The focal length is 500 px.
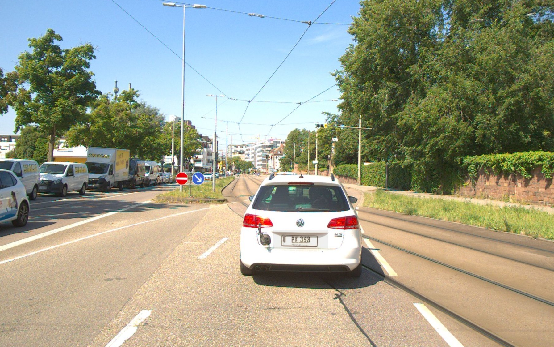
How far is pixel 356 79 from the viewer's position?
126 ft

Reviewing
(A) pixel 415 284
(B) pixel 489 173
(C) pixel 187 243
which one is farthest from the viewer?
(B) pixel 489 173

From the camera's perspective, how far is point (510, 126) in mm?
31504

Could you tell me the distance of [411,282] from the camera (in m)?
6.93

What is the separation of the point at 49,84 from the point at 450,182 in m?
27.9

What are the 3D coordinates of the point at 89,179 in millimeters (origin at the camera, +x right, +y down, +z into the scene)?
(-11956, 369, 31973)

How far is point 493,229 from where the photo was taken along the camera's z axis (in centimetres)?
1316

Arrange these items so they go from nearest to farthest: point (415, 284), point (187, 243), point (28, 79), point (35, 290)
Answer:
point (35, 290), point (415, 284), point (187, 243), point (28, 79)

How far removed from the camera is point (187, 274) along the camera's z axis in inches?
288

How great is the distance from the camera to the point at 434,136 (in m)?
32.4

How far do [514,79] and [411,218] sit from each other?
18.2 meters

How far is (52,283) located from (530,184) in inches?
964

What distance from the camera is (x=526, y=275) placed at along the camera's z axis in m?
7.28

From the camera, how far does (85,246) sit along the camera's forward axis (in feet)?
32.2

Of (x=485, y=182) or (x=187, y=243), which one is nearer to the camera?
(x=187, y=243)

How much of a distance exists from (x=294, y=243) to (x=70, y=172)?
26.3 metres

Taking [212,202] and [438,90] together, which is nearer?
[212,202]

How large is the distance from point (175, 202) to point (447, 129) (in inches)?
697

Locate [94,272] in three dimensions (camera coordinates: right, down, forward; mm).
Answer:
(-2657, 1379, 7315)

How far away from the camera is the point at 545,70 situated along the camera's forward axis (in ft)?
99.3

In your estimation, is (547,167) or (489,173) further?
(489,173)

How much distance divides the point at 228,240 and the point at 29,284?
4.96 meters

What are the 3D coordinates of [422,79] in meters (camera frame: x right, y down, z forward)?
(10.73, -6.56, 36.41)
